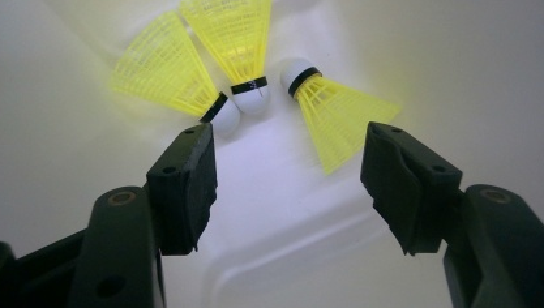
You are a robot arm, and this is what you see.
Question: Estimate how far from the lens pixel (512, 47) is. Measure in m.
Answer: Approx. 0.235 m.

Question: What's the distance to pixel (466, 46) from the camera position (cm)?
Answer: Approx. 23.3 cm.

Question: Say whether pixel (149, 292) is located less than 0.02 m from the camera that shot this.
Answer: No.

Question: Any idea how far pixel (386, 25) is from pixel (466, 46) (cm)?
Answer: Approx. 6.9 cm.

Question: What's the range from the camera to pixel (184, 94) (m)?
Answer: Approx. 0.184 m.

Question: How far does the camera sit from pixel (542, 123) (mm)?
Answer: Approx. 236 mm.

